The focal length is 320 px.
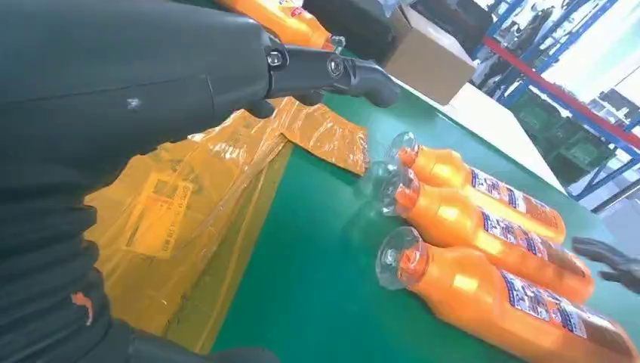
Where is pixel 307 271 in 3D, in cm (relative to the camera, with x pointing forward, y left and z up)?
(29.2, 1.6, -8.0)

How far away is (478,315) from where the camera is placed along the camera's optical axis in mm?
289

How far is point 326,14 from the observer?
2.494 feet

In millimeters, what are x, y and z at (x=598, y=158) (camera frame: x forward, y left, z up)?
(2228, -1910, 176)

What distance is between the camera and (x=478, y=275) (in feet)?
0.97

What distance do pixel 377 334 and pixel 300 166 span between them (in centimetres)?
20.3

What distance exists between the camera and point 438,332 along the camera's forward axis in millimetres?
324

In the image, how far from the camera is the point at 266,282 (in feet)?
0.86

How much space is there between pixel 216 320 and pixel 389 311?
0.17 meters

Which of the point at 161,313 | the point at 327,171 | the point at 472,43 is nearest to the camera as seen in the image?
the point at 161,313

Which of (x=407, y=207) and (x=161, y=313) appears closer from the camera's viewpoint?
(x=161, y=313)

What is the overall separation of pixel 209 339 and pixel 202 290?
0.03 m

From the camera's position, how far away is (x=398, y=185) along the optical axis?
1.268ft

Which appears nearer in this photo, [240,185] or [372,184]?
[240,185]

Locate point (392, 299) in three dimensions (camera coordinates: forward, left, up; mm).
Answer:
(323, -68, -116)

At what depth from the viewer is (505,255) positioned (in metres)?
0.36

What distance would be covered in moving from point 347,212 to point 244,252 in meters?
0.15

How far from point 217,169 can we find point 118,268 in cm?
13.1

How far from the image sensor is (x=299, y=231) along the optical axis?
0.32 meters

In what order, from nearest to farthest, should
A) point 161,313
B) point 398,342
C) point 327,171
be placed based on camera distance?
point 161,313 → point 398,342 → point 327,171

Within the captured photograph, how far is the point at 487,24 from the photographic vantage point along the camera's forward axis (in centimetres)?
176.5

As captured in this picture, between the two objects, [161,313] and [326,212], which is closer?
[161,313]

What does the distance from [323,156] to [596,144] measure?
8.555 ft
